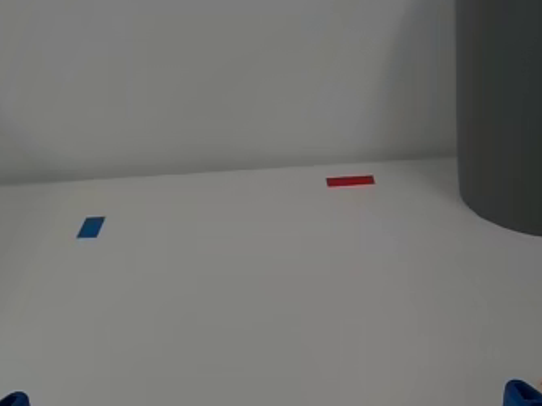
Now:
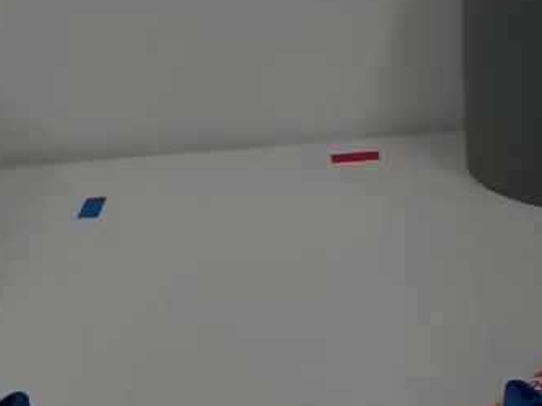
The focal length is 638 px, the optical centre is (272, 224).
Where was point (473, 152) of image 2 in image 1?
[464, 180]
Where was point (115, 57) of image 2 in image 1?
[117, 79]
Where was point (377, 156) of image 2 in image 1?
[372, 180]
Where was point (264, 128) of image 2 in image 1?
[261, 151]
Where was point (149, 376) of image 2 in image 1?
[145, 397]
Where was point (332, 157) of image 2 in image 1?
[327, 181]
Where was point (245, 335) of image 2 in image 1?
[239, 358]
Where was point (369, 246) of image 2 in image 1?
[362, 271]
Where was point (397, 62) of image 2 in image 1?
[392, 89]
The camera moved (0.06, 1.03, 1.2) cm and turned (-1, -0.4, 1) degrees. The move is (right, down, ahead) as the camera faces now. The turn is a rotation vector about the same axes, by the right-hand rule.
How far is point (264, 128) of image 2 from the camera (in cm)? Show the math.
In image 1: (261, 151)
Lens distortion: small
With the camera's turn undone = (261, 151) rotated by (1, 0.4, -1) degrees = (264, 140)
Shift in y = 140 - 128 = 12 px
Pixels from centre = 140 - 224 = -84 px
Depth = (focal length · move down - pixels from centre · move ahead) / shift = (638 · 1.03 - (-84) · 1.2) / 12 = (657.14 - (-100.8)) / 12 = 757.94 / 12 = 63.2 cm
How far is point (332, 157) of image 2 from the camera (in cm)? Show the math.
In image 1: (327, 181)
Lens distortion: small
With the camera's turn undone = (327, 181) rotated by (1, 0.4, -1) degrees = (331, 169)
Shift in y = 169 - 157 = 12 px
Pixels from centre = 169 - 224 = -55 px
Depth = (focal length · move down - pixels from centre · move ahead) / shift = (638 · 1.03 - (-55) · 1.2) / 12 = (657.14 - (-66)) / 12 = 723.14 / 12 = 60.3 cm
